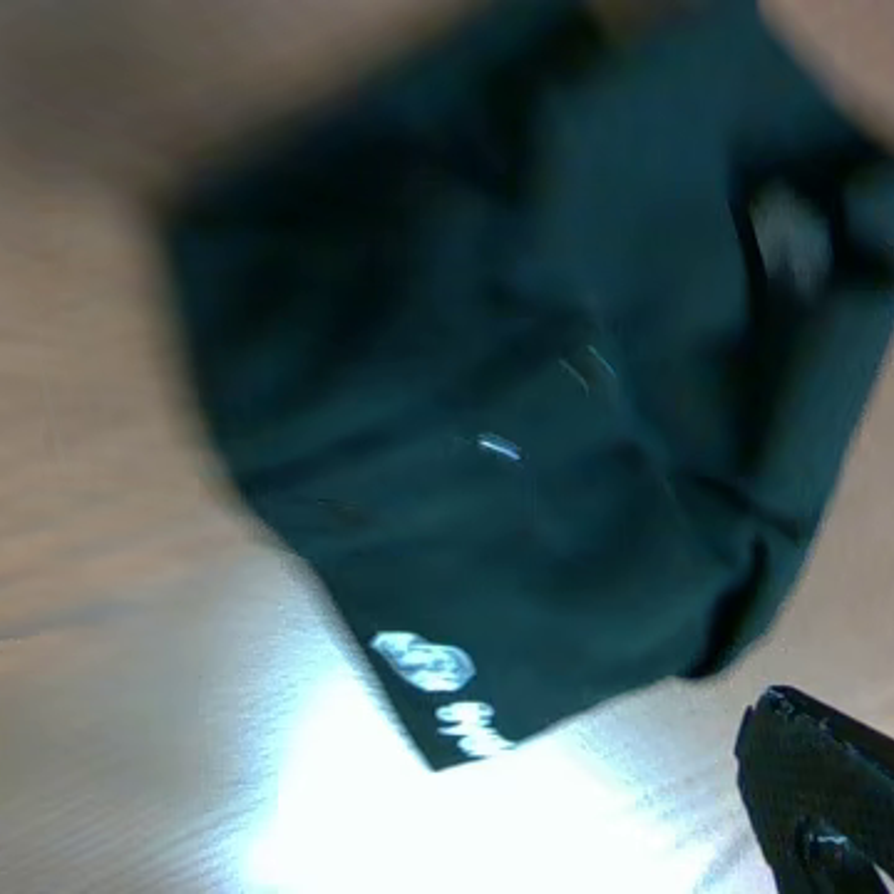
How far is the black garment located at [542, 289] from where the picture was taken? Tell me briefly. Depth: 27.1 centimeters.
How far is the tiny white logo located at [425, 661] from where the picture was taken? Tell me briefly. Depth: 27.0 centimeters.
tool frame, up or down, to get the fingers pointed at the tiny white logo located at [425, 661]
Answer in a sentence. To aim directly at the tiny white logo located at [425, 661], the end effector must shift, in its own frame, down.
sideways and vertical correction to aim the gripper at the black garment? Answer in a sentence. Adjust 6.0 centimeters to the right and 0.1 centimeters up.
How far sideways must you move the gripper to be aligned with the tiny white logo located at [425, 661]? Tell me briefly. Best guess: 2.1 centimeters to the right.
